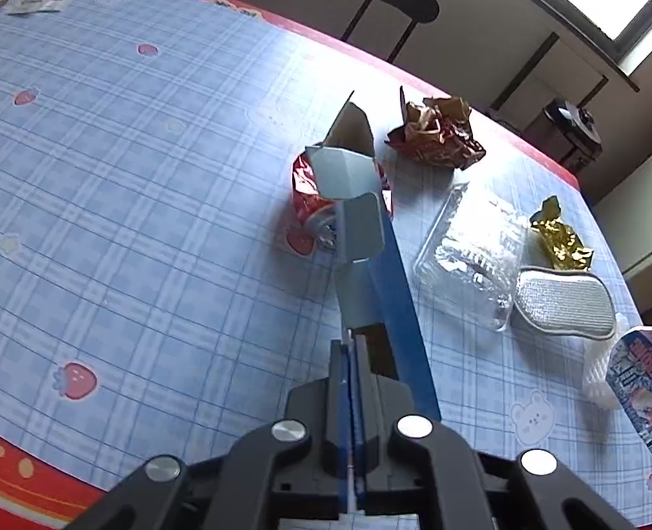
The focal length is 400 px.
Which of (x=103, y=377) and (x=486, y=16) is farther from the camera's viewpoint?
(x=486, y=16)

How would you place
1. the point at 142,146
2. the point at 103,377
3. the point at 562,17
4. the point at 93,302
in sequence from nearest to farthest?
the point at 103,377 < the point at 93,302 < the point at 142,146 < the point at 562,17

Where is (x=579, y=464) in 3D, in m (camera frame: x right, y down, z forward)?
(0.266, 0.215, 0.319)

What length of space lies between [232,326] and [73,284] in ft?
0.39

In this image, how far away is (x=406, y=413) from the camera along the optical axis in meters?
0.09

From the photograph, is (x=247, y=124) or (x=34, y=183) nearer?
(x=34, y=183)

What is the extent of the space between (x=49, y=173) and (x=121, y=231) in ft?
0.30

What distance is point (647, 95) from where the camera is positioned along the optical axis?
1.23 m

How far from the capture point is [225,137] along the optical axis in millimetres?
362

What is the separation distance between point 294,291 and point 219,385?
0.315ft

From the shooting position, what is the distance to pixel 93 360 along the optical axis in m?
0.22

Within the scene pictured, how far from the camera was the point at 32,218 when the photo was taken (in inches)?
9.61

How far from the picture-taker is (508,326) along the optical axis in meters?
0.38

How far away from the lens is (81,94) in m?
0.32

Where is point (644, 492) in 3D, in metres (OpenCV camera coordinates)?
(0.388, 0.287, 0.309)

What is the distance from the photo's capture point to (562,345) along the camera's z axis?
40.0 centimetres

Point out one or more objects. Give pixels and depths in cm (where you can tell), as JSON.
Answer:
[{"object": "flattened blue box", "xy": [377, 252]}, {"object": "stool", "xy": [399, 0], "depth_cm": 96.6}]

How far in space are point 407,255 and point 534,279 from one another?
0.16 meters
